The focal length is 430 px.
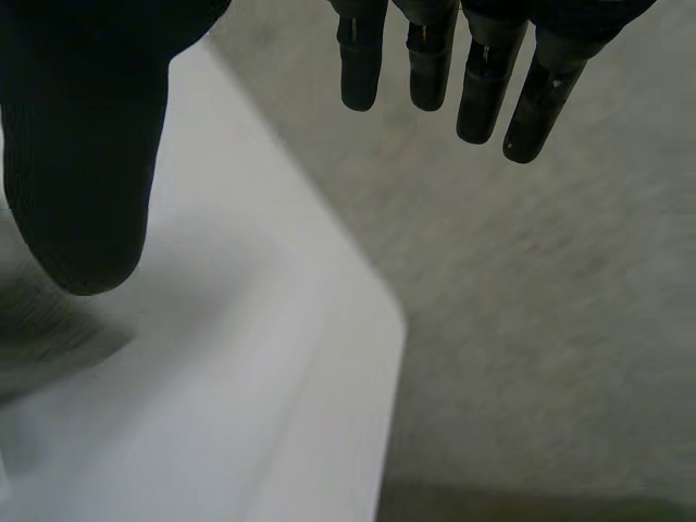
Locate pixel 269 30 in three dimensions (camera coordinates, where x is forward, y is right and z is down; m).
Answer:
(0.548, -0.097, -0.291)

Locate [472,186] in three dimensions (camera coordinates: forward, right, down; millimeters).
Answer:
(574, 172, -95)

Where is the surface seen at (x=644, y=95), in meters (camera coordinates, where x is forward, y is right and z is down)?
(0.486, 0.344, -0.186)

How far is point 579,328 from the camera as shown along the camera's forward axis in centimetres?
62.4

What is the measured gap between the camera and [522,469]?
0.77m

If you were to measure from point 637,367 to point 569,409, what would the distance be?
124 millimetres

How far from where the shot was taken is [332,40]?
1.762 ft

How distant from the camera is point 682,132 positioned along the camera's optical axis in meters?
0.49

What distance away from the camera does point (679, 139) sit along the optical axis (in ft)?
1.63

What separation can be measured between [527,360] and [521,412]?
0.360ft

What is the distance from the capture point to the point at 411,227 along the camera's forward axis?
618 millimetres

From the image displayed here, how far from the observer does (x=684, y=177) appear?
1.675 feet

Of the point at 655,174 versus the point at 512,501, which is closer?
the point at 655,174

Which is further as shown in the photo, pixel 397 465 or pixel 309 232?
pixel 397 465

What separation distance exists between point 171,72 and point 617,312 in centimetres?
65.8

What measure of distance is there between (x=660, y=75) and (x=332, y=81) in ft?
1.25

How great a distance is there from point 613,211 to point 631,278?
0.338 ft

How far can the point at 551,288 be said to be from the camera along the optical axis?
1.995ft

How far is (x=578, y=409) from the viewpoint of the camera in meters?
0.69

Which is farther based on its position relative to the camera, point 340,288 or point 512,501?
point 512,501

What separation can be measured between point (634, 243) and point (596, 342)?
16.1 cm
